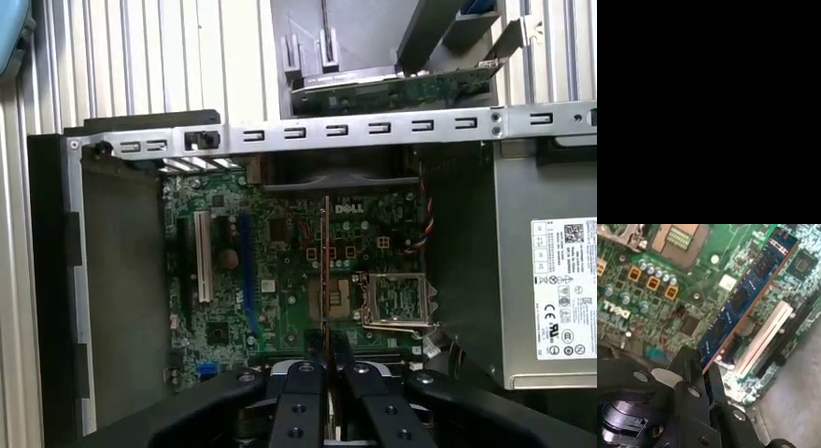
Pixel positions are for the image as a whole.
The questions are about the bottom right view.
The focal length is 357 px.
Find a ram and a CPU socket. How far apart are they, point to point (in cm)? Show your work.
Ram: at (754, 286), depth ≈ 14.4 cm
CPU socket: at (681, 238), depth ≈ 30.4 cm
Offset across the image ≈ 9.1 cm
Depth offset = 30.4 − 14.4 = 16.0 cm
Distance = √(offset across the image² + depth offset²) = √(9.1² + 16.0²) = 18.4 cm
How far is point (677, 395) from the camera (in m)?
0.116
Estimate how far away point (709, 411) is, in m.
0.118
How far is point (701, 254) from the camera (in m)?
0.313
